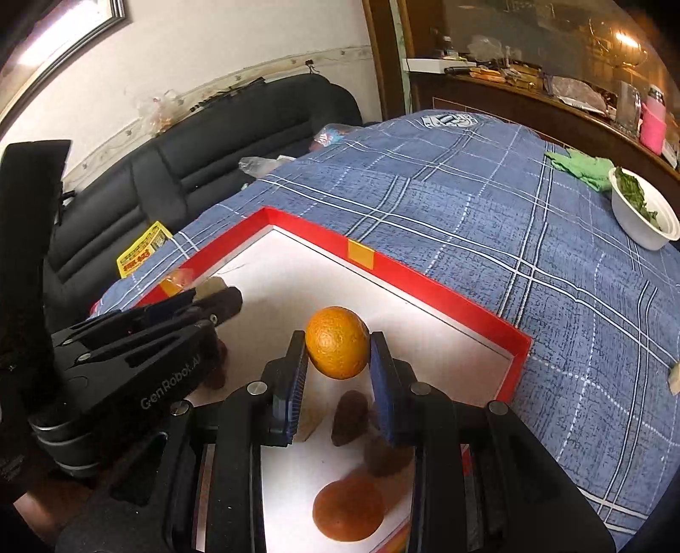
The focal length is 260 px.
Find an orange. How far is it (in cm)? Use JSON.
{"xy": [338, 341], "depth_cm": 10.1}
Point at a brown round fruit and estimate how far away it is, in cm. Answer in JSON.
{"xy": [387, 455], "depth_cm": 11.4}
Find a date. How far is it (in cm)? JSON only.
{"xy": [351, 415], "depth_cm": 13.3}
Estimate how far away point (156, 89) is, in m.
0.742
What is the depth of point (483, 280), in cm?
18.4
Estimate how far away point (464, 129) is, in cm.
38.2
